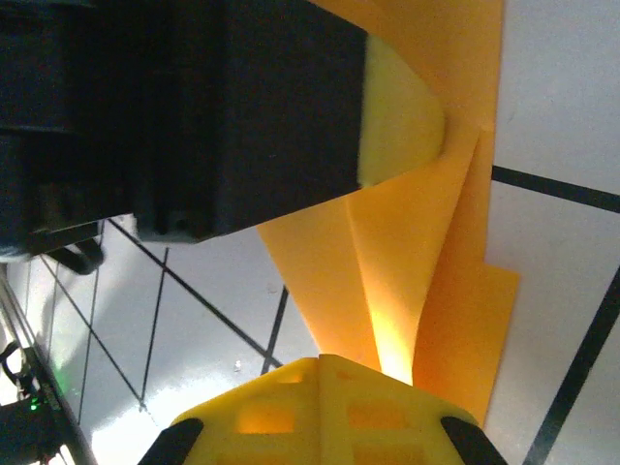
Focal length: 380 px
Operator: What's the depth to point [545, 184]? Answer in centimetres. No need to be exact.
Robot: 10 cm.
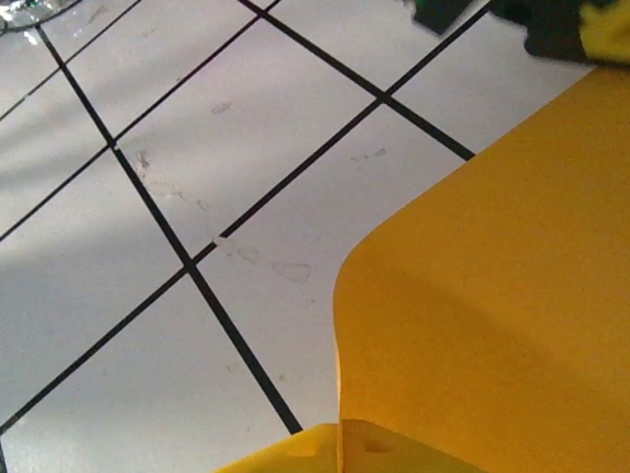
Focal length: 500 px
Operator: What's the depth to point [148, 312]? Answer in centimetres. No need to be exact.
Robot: 19 cm.
